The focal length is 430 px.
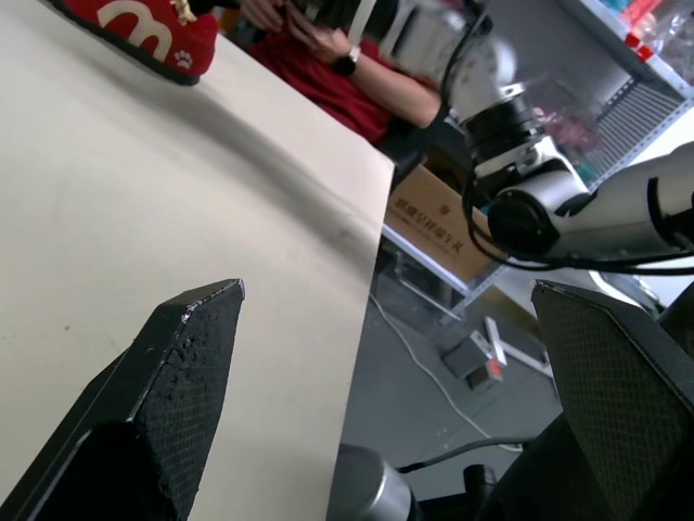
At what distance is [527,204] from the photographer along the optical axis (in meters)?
0.343

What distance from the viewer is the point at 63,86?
302mm

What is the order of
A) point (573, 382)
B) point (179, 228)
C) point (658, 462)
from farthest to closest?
point (179, 228)
point (573, 382)
point (658, 462)

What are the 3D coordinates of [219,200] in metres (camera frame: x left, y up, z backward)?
(0.099, 0.047, -0.324)

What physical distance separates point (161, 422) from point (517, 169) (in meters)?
0.361

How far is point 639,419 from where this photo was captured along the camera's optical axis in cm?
6.5

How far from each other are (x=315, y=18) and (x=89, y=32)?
0.203 m

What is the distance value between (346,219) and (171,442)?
37.0 cm

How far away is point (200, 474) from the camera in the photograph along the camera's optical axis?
0.076 metres

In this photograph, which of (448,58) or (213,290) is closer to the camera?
(213,290)

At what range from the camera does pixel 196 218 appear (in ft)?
0.966

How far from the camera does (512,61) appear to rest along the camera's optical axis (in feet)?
1.147

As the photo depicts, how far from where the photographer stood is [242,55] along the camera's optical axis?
21.95 inches

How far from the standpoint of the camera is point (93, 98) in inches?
12.39

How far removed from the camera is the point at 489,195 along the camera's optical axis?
0.389m

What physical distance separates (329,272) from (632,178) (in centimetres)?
23.4

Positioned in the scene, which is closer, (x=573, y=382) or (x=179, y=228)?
(x=573, y=382)

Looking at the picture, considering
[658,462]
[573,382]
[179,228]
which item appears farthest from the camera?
[179,228]

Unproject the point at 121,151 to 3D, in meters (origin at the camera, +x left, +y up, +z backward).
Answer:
(0.159, 0.078, -0.294)

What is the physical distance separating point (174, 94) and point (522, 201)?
32.4 cm

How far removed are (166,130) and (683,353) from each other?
365 mm

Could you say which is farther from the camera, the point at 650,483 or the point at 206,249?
the point at 206,249

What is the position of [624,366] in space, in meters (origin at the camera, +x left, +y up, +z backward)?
(-0.045, -0.017, -0.069)
